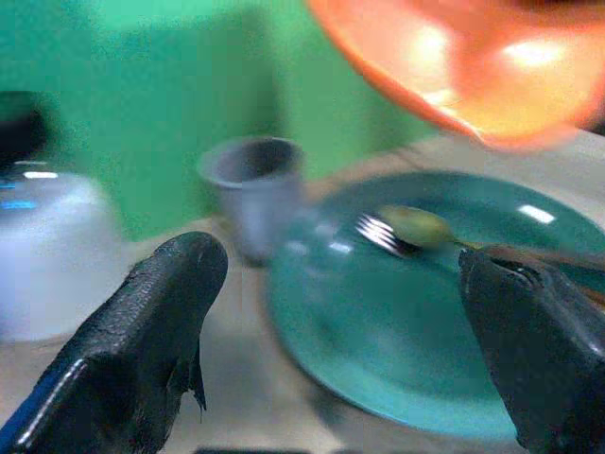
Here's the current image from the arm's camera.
estimated 3D distance, the surface at (x=118, y=329) to the surface at (x=350, y=233): 10 in
estimated depth of the surface at (x=28, y=353): 11 in
the surface at (x=518, y=218) distance from the surface at (x=303, y=52): 9 in
